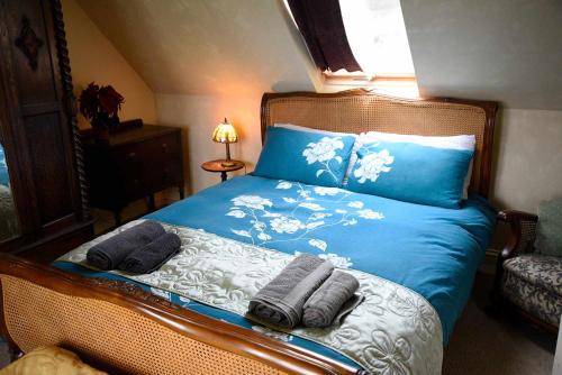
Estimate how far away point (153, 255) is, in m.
1.790
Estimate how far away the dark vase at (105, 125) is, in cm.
311.3
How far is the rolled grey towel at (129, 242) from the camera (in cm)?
181.2
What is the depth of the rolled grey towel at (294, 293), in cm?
149.1
